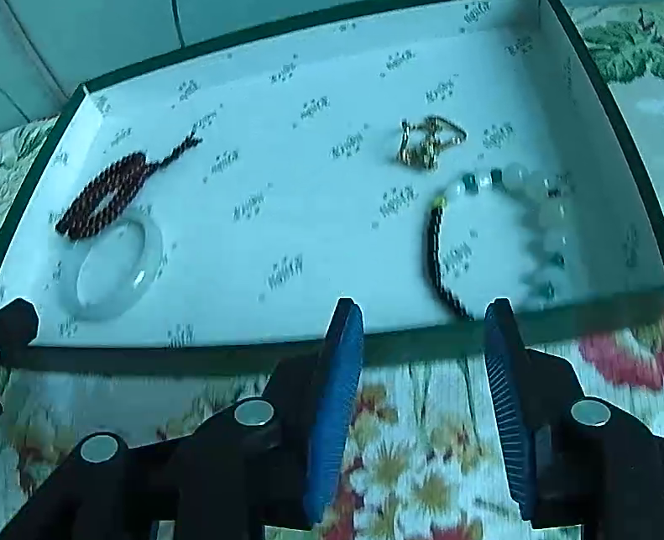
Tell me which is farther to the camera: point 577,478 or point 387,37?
point 387,37

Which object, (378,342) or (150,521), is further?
(378,342)

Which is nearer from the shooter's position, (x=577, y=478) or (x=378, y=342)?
(x=577, y=478)

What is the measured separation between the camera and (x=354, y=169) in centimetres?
25.4

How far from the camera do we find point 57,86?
0.43 metres

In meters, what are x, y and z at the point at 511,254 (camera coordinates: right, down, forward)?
(0.072, -0.005, 0.201)

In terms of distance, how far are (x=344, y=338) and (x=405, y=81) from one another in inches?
8.34

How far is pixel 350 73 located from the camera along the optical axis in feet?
0.97

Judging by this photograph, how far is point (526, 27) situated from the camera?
0.893ft

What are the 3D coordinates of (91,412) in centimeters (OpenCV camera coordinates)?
(-11.8, 7.2, 22.7)

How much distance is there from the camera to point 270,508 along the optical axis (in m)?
0.07

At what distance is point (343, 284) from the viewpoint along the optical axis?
220 mm

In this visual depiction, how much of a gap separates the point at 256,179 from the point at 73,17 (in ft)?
0.87

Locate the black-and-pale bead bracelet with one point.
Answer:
(492, 234)

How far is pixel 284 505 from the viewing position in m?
0.07

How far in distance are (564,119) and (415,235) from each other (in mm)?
97

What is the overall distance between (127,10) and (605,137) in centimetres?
36.9

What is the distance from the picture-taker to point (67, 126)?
1.075ft
